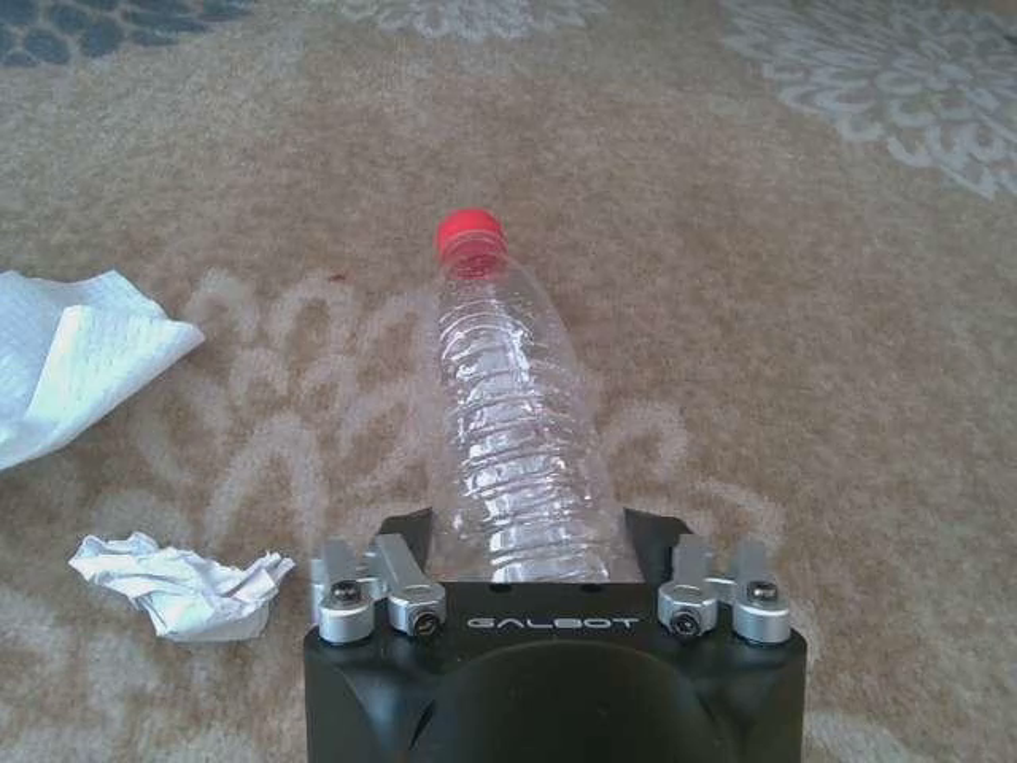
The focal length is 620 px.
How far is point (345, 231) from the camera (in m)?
0.33
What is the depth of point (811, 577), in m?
0.24
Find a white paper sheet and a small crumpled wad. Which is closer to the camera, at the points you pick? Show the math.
White paper sheet: at (73, 374), depth ≈ 23.2 cm
Small crumpled wad: at (177, 579), depth ≈ 19.4 cm
Compare the depths: 19.4 < 23.2
Closer to the camera: small crumpled wad
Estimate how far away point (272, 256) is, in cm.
31.5
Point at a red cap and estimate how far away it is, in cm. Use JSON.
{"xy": [469, 229], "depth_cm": 29.4}
